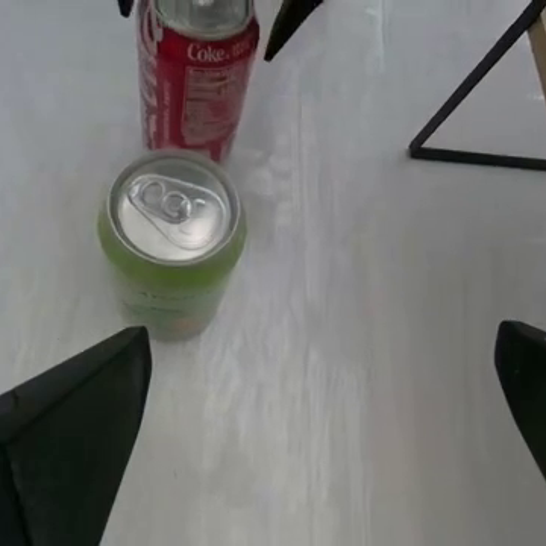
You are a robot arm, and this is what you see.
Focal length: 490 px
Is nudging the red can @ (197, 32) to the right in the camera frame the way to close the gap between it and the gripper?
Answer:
yes
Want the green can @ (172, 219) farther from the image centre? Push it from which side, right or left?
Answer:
right
